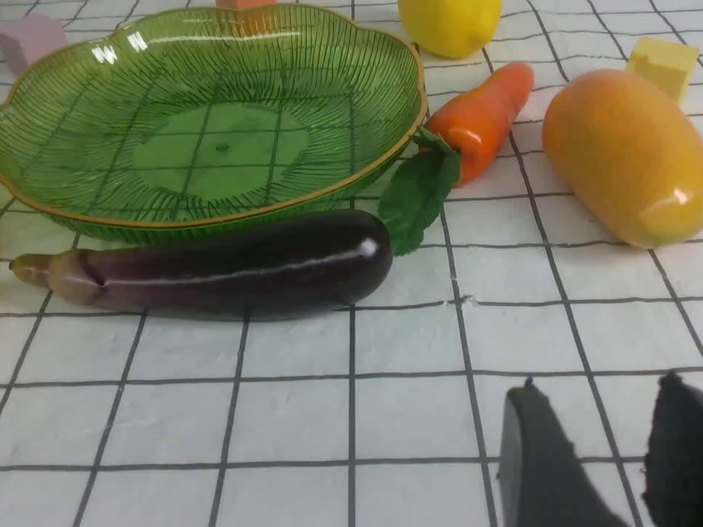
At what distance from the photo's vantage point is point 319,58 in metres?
0.460

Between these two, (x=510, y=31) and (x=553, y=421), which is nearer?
(x=553, y=421)

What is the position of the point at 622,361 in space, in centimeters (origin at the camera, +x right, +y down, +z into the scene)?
(11.1, 4.0, 27.4)

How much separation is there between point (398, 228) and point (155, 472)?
0.533 feet

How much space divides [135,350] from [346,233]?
0.106 metres

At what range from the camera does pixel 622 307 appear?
296 millimetres

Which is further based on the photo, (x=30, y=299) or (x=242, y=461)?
(x=30, y=299)

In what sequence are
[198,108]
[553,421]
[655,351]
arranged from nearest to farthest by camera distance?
[553,421], [655,351], [198,108]

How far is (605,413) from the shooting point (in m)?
0.255

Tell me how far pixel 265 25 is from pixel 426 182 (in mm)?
204

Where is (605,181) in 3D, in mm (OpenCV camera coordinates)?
(119, -39, 315)

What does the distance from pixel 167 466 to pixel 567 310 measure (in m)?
0.180

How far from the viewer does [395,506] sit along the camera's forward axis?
230 mm

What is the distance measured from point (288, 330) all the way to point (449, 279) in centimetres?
8.0

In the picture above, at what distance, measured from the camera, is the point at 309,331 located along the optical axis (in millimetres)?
292

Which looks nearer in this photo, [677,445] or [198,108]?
[677,445]

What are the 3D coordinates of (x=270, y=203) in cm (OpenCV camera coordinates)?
(-4.5, -3.3, 36.5)

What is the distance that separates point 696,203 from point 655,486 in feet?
0.727

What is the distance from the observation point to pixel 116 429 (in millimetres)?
259

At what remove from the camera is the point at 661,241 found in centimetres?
30.3

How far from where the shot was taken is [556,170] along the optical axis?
358mm

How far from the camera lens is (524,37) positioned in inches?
19.65

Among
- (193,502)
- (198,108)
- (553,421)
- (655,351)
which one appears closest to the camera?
(553,421)
